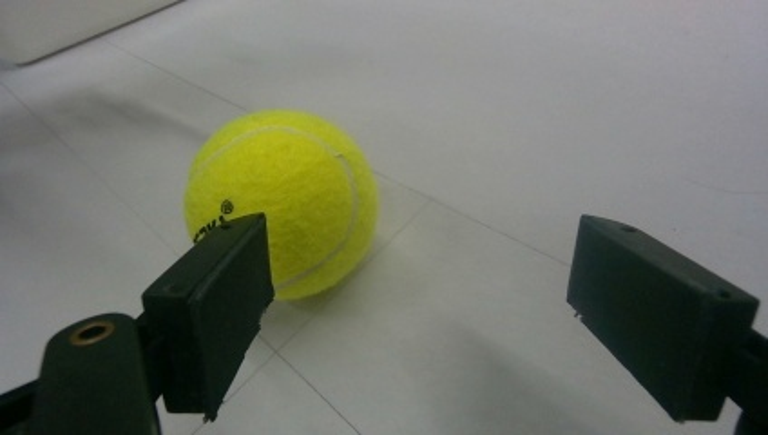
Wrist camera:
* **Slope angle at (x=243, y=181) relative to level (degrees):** 34
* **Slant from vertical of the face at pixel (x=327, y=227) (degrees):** 19
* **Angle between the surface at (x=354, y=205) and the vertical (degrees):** 15
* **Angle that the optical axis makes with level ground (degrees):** 47
